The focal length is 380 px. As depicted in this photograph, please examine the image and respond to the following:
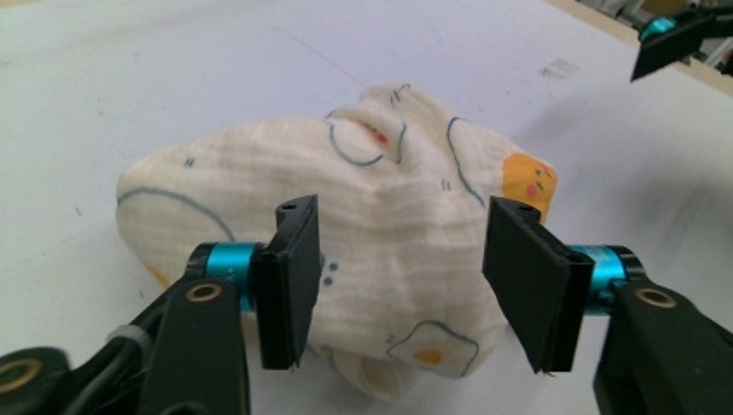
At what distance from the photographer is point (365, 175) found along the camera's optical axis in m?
0.138

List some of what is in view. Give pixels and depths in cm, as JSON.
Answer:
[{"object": "bunched cloth", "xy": [381, 208], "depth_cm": 13.4}]

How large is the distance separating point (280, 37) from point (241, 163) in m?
0.219

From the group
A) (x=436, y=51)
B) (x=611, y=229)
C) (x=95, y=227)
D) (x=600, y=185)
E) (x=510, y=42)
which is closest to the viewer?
(x=95, y=227)

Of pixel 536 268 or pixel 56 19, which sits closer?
pixel 536 268

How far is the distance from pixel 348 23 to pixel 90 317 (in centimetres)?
29.4

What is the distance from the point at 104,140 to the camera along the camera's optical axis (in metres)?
0.206

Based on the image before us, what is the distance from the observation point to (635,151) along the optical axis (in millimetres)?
295

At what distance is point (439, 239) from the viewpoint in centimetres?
13.0

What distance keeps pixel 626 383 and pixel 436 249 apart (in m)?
0.071

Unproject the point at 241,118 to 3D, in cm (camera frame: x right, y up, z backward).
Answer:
(-7.9, 5.6, -23.6)

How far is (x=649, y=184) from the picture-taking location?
272 millimetres

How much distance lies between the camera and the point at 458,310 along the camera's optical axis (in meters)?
0.130

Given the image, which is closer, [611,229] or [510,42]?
[611,229]

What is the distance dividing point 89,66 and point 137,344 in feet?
0.835

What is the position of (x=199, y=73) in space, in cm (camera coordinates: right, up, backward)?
(-11.4, 9.2, -25.6)

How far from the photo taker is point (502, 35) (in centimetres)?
37.6

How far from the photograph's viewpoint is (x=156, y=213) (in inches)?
4.94
